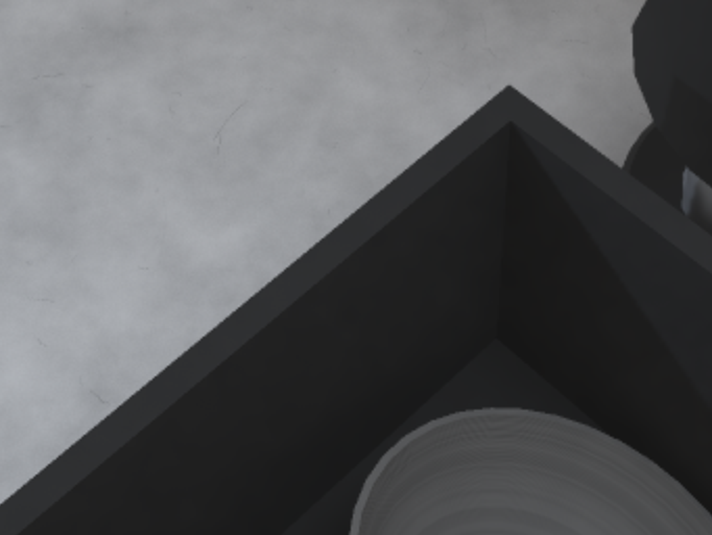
Q1. Could you work out the distance between the spot at <633, 172> and the spot at <161, 157>? (Unit: cm) Leave out the unit.
A1. 24.4

Q2. Length of the straight line joining the spot at <172, 199> and the spot at <358, 467>? (Unit: cm) Leave out the unit.
A2. 17.9

Q3. Need depth of the spot at <358, 467> from the camera. (Unit: cm) Leave out the unit.
A3. 55.9

